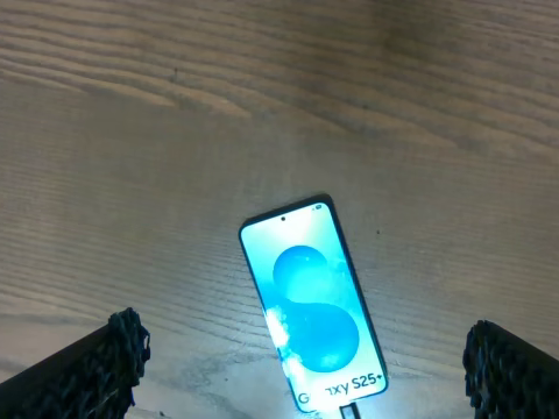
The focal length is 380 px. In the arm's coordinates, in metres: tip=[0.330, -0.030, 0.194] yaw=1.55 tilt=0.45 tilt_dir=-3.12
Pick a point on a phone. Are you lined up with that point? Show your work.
Phone: at (316, 312)
Spot straight below the gripper: (308, 251)
Gap right in the picture ≈ 0.007 m
Gap up in the picture ≈ -0.048 m
Picture right, in the arm's axes = (cos(yaw), sin(yaw)) = (cos(1.55), sin(1.55)) = (0.021, 1.000)
Picture up, in the arm's axes = (-sin(yaw), cos(yaw)) = (-1.000, 0.021)
Move = gap right · picture right + gap up · picture up = 0.007 · (0.021, 1.000) + (-0.048) · (-1.000, 0.021) = (0.048, 0.006) m
Target = tip + move = (0.330, -0.030) + (0.048, 0.006) = (0.378, -0.024) m
Distance to move = √(0.048² + 0.006²) = 0.048 m
Lined up (within 0.02 m)? 0.048 ≥ 0.02, so no
